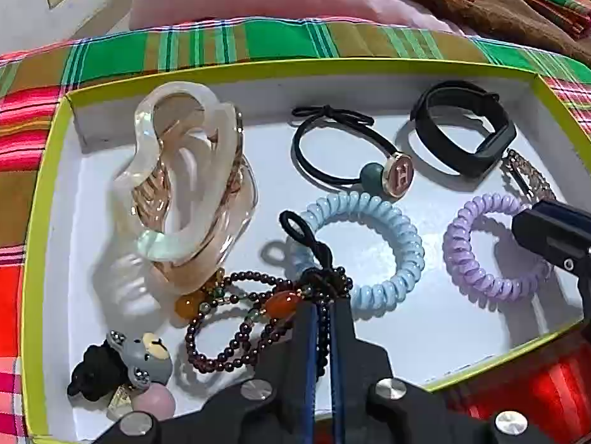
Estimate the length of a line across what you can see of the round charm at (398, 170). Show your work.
True size ≈ 2.1 cm
Opposite edges: (389, 197), (404, 153)
Size in the image = √((404 − 389)² + (197 − 153)²) = 46 px
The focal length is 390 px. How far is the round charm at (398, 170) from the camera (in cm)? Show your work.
Depth = focal length × true size ÷ size in the image = 390 × 2.1 ÷ 46 = 17.8 cm
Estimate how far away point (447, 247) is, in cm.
16.8
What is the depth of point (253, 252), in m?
0.156
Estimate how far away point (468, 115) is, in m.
0.227
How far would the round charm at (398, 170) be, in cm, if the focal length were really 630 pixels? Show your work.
Depth = focal length × true size ÷ size in the image = 630 × 2.1 ÷ 46 = 28.8 cm
